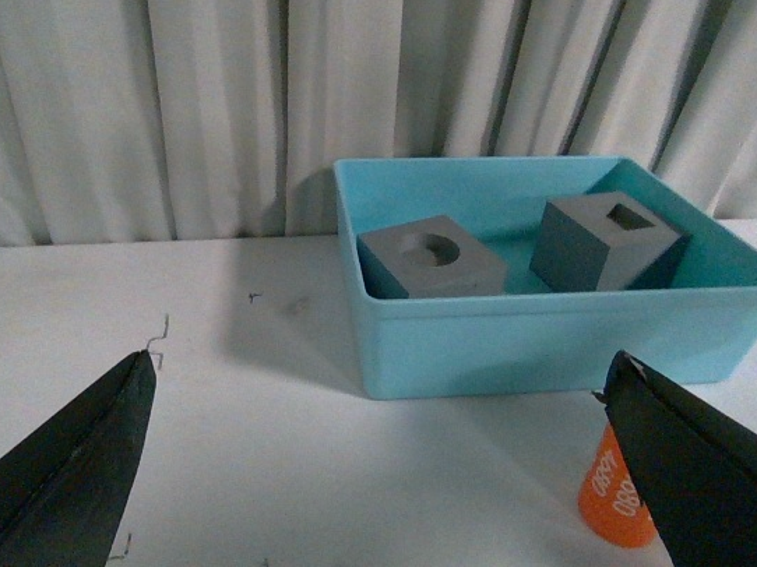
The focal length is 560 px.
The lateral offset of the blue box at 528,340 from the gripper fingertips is 6 inches to the right.
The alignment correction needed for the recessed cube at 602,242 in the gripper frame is 9 inches to the right and 7 inches down.
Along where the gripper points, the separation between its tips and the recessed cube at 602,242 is 13 inches.
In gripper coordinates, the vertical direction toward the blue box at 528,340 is down.
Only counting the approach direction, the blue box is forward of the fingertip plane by 9 inches.
